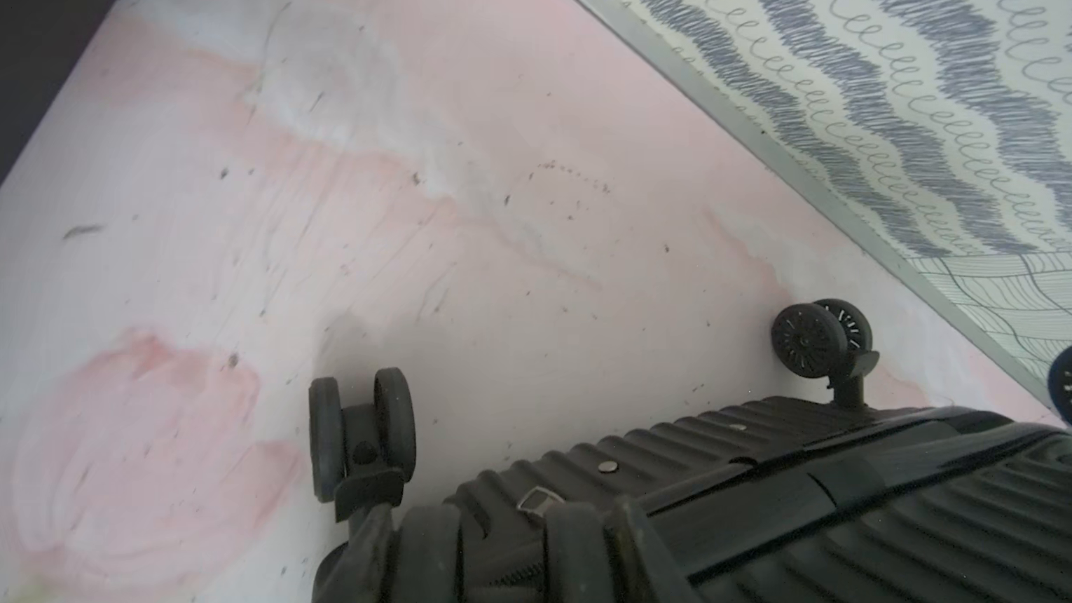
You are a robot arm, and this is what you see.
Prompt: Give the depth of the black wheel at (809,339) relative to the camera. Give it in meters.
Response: It's roughly 0.332 m from the lens.

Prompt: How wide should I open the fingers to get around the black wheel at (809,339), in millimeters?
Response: Maybe 48 mm.

